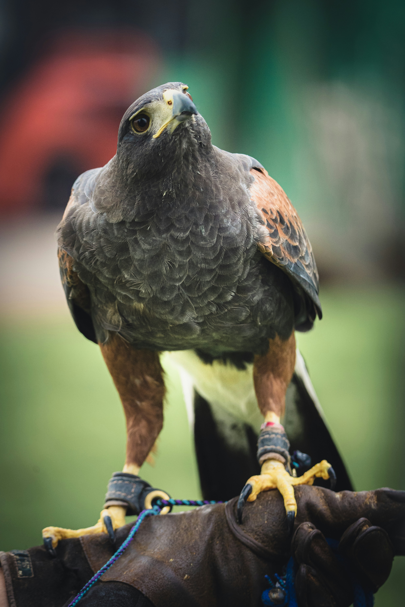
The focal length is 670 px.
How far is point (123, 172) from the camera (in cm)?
51.9
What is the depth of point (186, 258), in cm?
52.5
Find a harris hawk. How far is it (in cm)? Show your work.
Location: (196, 304)
Opposite edges: (145, 96), (240, 515)
Size in pixels = √((240 − 145)² + (515 − 96)²) = 430 px
Real size ≈ 36.0 cm
Distance from the camera = focal length × real size / size in pixels = 670 × 36.0 / 430 = 56.1 cm
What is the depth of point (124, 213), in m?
0.522
